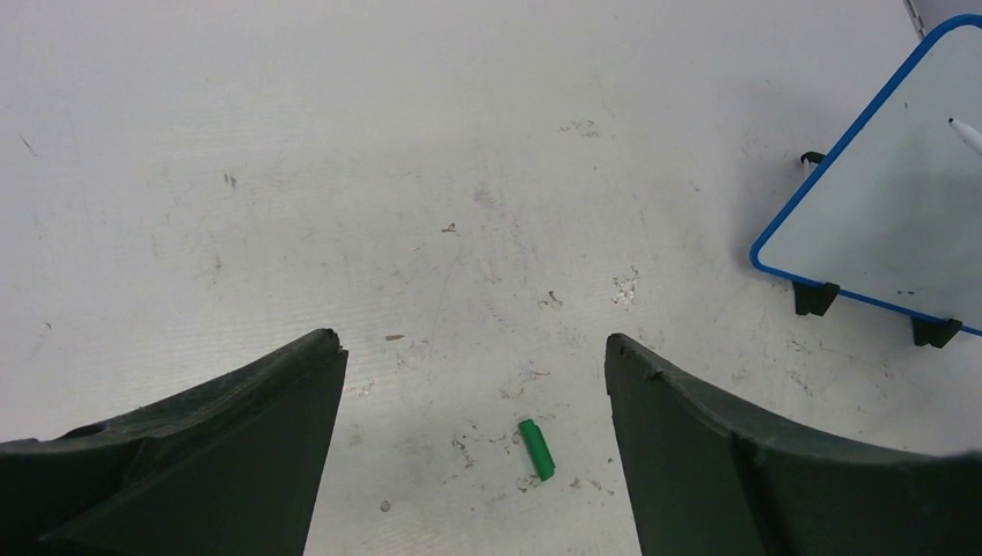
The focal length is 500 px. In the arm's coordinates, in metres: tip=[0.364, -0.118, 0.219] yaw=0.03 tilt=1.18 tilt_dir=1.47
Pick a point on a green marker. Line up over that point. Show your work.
Green marker: at (529, 429)
Going straight down, the gripper lands at: (389, 388)
Offset right in the picture: about 0.098 m
Offset up in the picture: about -0.026 m
Picture right, in the arm's axes = (cos(yaw), sin(yaw)) = (cos(0.03), sin(0.03)) = (1.000, 0.030)
Picture up, in the arm's axes = (-sin(yaw), cos(yaw)) = (-0.030, 1.000)
Move = offset right * picture right + offset up * picture up = 0.098 * (1.000, 0.030) + (-0.026) * (-0.030, 1.000) = (0.099, -0.023) m
Target = tip + move = (0.364, -0.118) + (0.099, -0.023) = (0.463, -0.141) m
Distance to move = sqrt(0.099^2 + (-0.023)^2) = 0.102 m
Already lined up (within 0.02 m)? 0.102 >= 0.02, so no
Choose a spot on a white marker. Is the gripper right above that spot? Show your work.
White marker: at (973, 144)
Going straight down, the gripper lands at: (389, 388)
Offset right in the picture: about 0.387 m
Offset up in the picture: about 0.175 m
Picture right, in the arm's axes = (cos(yaw), sin(yaw)) = (cos(0.03), sin(0.03)) = (1.000, 0.030)
Picture up, in the arm's axes = (-sin(yaw), cos(yaw)) = (-0.030, 1.000)
Move = offset right * picture right + offset up * picture up = 0.387 * (1.000, 0.030) + 0.175 * (-0.030, 1.000) = (0.382, 0.187) m
Target = tip + move = (0.364, -0.118) + (0.382, 0.187) = (0.746, 0.069) m
Distance to move = sqrt(0.382^2 + 0.187^2) = 0.425 m
Lined up (within 0.02 m)? 0.425 >= 0.02, so no
